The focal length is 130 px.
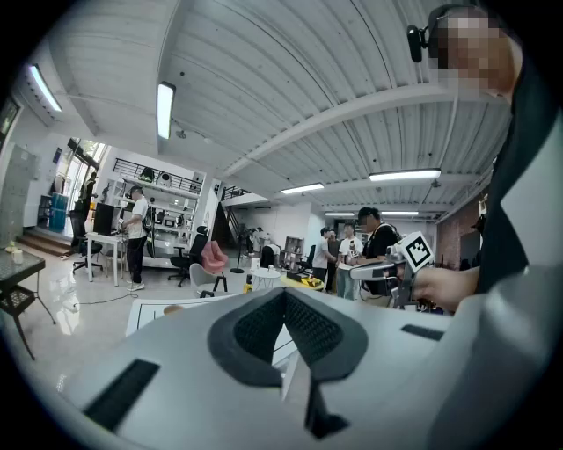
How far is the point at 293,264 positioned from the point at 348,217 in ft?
9.723

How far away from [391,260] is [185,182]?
969.5 centimetres

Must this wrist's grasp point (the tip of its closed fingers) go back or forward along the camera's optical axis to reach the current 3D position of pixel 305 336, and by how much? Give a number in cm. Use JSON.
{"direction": "back", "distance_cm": 3.0}

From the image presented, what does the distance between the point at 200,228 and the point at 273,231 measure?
3.299 metres

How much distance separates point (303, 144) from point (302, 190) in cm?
113.3

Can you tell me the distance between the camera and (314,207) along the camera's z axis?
16.817 feet

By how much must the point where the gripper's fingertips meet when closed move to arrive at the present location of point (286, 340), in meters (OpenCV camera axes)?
(0.015, 0.519, 0.408)

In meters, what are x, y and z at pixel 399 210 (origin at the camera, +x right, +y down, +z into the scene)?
(3.939, -0.409, 3.557)

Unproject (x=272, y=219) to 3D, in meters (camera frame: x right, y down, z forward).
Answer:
(-0.401, -0.151, 5.720)

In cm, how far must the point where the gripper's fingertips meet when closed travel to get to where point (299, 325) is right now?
3.5

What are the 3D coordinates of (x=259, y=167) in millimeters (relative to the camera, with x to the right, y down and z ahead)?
(-566, -1400, 3181)

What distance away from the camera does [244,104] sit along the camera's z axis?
1393 millimetres

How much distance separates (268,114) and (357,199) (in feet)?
12.738

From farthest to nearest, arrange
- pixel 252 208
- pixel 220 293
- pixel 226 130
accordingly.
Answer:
pixel 252 208 > pixel 226 130 > pixel 220 293

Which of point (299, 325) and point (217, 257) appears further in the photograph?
point (217, 257)

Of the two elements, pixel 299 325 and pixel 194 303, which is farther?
pixel 194 303

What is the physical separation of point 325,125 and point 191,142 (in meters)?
2.665

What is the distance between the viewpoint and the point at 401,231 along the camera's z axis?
4.019 m

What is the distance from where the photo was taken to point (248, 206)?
20.503 feet

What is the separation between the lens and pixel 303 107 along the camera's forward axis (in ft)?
4.503

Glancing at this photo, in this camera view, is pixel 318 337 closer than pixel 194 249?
Yes

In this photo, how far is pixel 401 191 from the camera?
109.63 inches

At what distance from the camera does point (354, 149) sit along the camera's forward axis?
76.88 inches

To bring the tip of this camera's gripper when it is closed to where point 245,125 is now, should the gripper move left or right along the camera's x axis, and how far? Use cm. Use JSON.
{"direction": "left", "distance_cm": 57.7}

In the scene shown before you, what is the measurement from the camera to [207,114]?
1546 mm

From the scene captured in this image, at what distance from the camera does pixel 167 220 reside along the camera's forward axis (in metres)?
2.438

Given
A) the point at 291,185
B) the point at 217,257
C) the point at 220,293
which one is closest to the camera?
the point at 220,293
